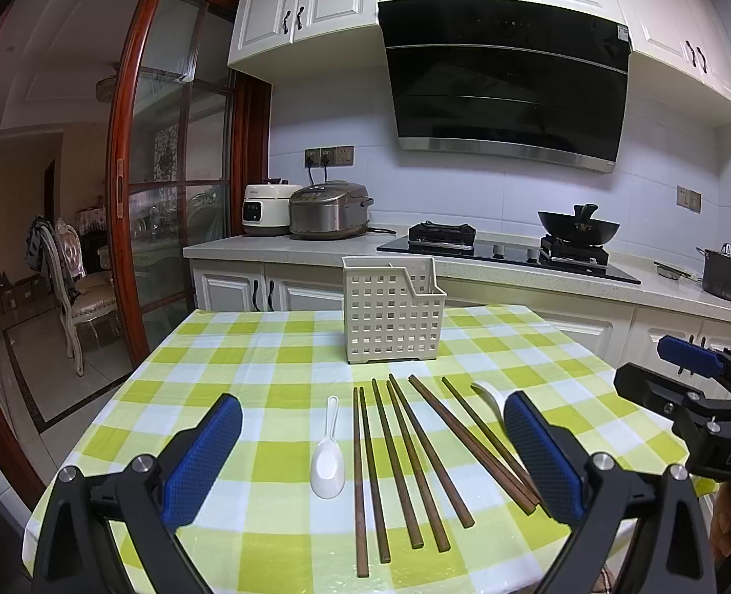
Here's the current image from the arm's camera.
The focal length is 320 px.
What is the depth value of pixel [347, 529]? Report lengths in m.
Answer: ~0.204 m
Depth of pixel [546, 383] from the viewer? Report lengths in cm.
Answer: ~40.3 cm
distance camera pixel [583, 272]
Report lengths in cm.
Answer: ~72.3 cm
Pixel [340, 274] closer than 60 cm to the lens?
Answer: No
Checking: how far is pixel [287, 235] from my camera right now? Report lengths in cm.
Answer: ~127.6 cm
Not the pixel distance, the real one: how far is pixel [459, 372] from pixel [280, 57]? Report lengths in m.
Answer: ~1.424 m
